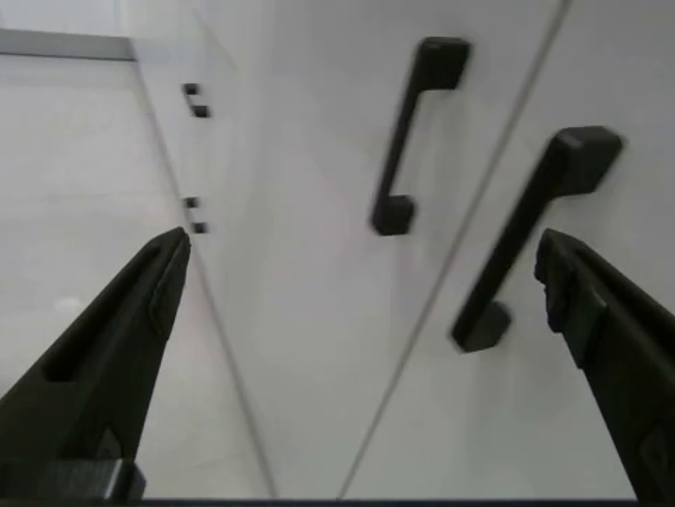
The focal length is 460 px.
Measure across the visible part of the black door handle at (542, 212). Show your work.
Real size ≈ 9.8 cm
Endpoints: (458, 343), (597, 127)
Size in pixels = √((597 − 458)² + (343 − 127)²) = 257 px
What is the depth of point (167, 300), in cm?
10.7
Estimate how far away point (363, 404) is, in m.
0.344
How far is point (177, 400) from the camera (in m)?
0.784
